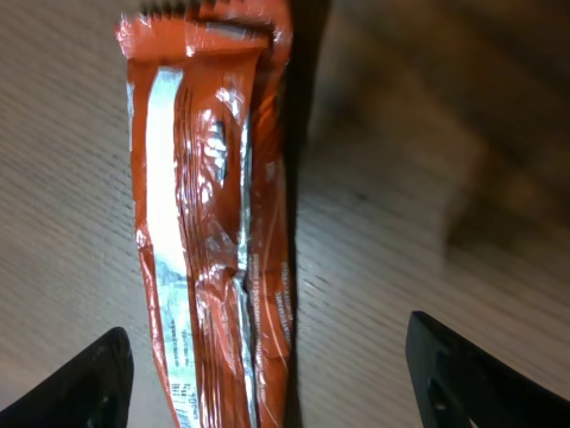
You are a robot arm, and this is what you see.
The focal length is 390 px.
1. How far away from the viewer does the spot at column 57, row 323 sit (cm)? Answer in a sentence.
The distance from the camera to the spot at column 57, row 323 comes out to 16.7 centimetres.
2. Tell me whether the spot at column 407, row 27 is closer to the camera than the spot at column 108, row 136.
Yes
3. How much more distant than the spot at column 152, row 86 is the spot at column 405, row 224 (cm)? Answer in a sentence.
The front-to-back separation from the spot at column 152, row 86 back to the spot at column 405, row 224 is 2.1 centimetres.
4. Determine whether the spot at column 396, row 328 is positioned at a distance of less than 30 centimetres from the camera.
Yes
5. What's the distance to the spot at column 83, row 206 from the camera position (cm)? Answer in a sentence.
The spot at column 83, row 206 is at a depth of 13.8 centimetres.
